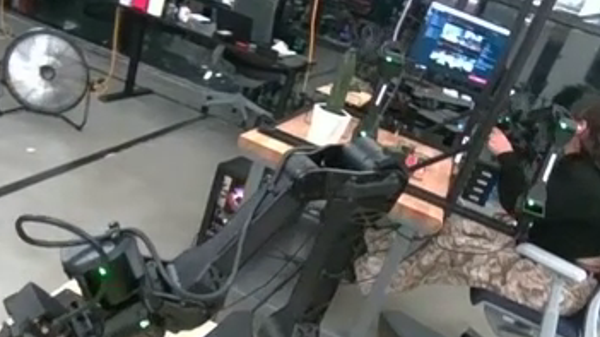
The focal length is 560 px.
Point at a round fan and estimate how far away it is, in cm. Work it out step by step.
Location: (43, 69)
Opposite edges: (35, 112), (62, 34)
Span in the image = √((62 - 35)² + (112 - 34)²) = 83 px
True span ≈ 57.0 cm
Depth = focal length · true span / span in the image = 560 · 57.0 / 83 = 384.6 cm
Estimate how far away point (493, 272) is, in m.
2.327
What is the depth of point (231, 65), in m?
4.963
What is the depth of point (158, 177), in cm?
371.5
